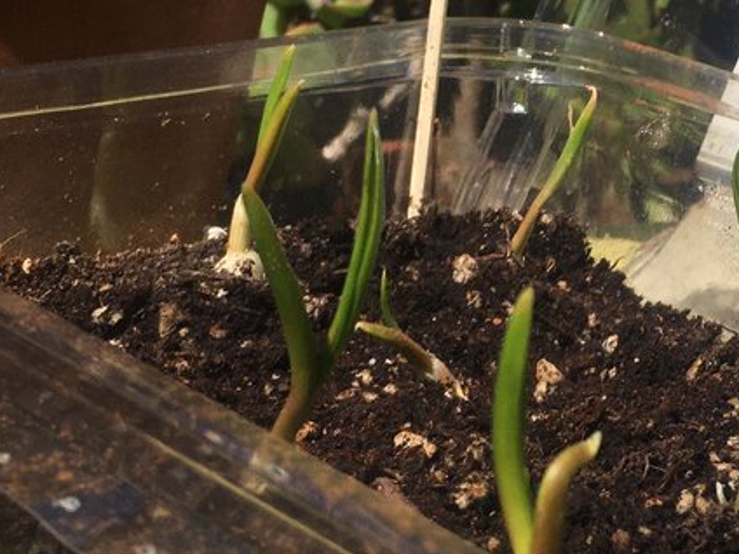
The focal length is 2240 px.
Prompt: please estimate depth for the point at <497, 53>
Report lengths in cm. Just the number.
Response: 45.8

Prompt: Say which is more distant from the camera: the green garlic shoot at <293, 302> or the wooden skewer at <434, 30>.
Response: wooden skewer

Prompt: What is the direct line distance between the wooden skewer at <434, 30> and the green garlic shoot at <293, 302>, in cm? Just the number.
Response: 13.2

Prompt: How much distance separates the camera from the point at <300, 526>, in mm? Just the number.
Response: 272

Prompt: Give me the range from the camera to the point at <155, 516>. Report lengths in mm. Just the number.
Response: 283

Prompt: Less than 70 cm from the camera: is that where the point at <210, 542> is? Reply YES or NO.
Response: YES

